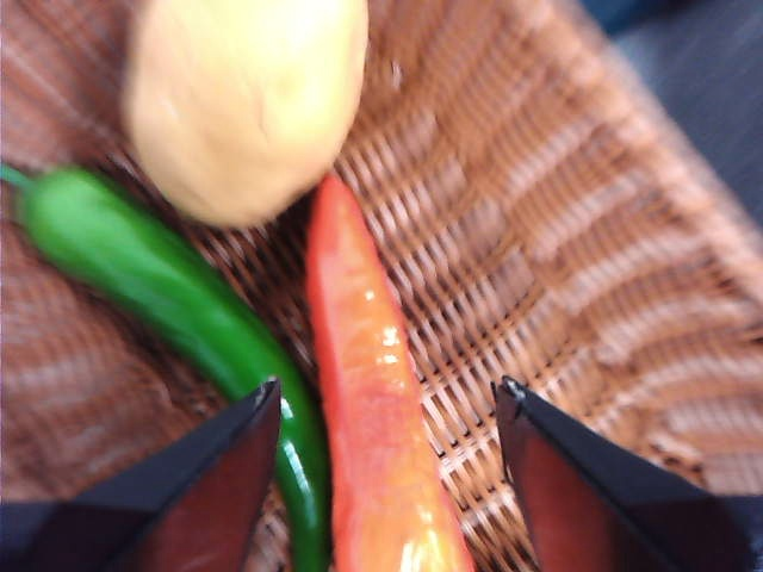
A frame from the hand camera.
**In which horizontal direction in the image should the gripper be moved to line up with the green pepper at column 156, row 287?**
Left.

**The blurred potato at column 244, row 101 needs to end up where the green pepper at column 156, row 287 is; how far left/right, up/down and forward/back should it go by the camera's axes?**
3.1cm to the left / 5.1cm down / 1.6cm forward.

